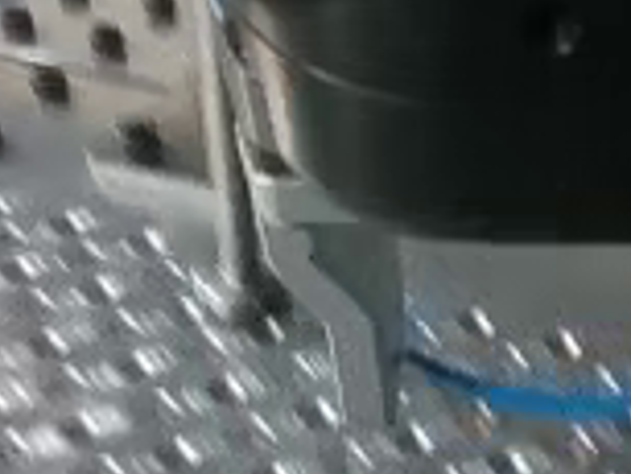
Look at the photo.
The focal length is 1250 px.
i need the depth for the spot at pixel (x=435, y=311)
In cm, please. -> about 27.8 cm
Distance between the spot at pixel (x=261, y=389) and the spot at pixel (x=451, y=368) please
In cm, please. -> about 3.9 cm
Could you estimate how far the spot at pixel (x=451, y=368) is from the camera (cm)? -> about 26.0 cm
How much more depth does the spot at pixel (x=109, y=14) have than the spot at pixel (x=187, y=237) (cm)? -> about 10.1 cm
Need depth of the spot at pixel (x=261, y=389) from the camera. In cm, please. -> about 25.8 cm
distance camera the spot at pixel (x=369, y=463)
In cm, please. -> about 23.9 cm
Work out how far the spot at pixel (x=521, y=344) is from the spot at pixel (x=435, y=311). In cm, please. -> about 2.2 cm
